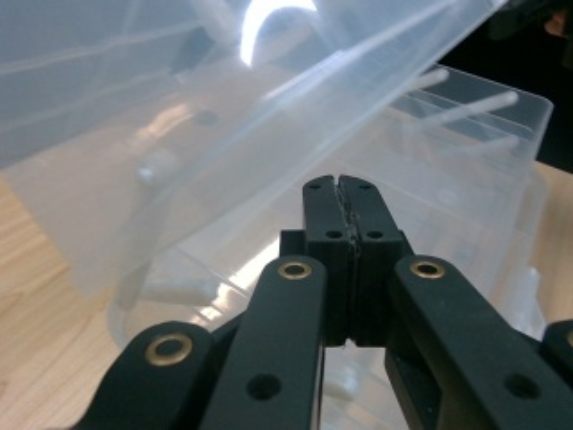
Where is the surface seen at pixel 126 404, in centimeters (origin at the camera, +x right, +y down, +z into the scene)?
(-2.1, 2.4, 5.1)

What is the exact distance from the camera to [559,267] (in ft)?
1.259

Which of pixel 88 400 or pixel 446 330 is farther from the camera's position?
pixel 88 400

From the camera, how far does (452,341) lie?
5.7 cm

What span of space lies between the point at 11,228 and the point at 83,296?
0.389 ft

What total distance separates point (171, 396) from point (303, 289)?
0.095 ft

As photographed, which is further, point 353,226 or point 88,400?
point 88,400

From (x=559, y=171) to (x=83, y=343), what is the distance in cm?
59.8

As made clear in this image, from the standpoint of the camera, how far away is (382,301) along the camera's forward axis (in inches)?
3.44

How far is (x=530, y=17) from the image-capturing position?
0.282m

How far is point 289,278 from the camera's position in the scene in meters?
0.075

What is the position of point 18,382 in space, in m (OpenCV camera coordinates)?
(-0.183, 0.115, 0.275)

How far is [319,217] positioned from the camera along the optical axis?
0.317 ft

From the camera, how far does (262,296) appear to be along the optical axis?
0.070 m

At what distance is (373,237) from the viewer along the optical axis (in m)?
0.089

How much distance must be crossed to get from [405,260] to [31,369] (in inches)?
11.93

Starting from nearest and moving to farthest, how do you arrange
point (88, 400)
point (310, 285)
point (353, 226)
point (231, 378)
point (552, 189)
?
point (231, 378) → point (310, 285) → point (353, 226) → point (88, 400) → point (552, 189)

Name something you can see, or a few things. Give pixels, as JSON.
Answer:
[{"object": "lid", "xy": [197, 108]}]
